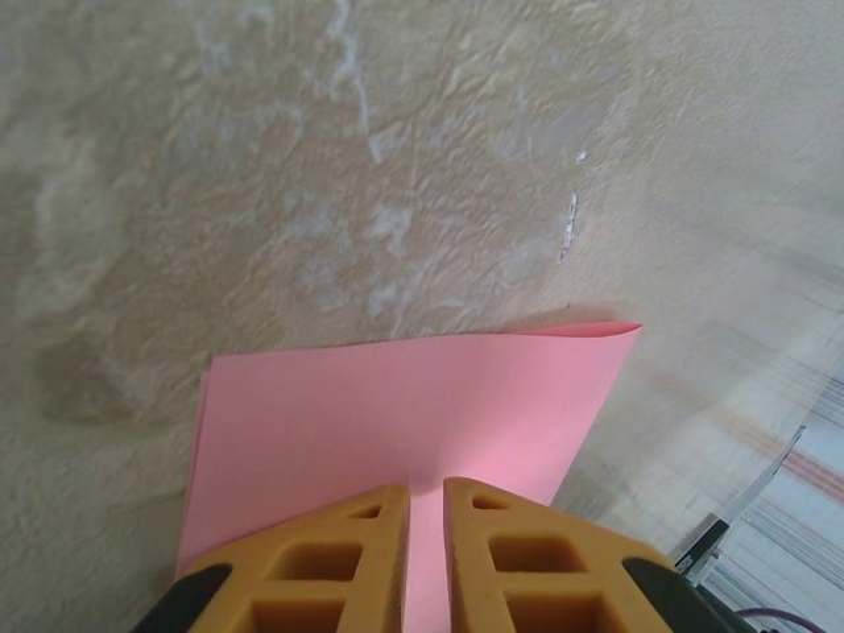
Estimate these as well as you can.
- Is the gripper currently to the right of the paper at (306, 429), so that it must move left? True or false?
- true
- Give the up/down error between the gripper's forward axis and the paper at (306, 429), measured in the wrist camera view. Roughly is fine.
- According to the wrist camera, the paper at (306, 429) sits relative to the claw's center line at 28 mm up.
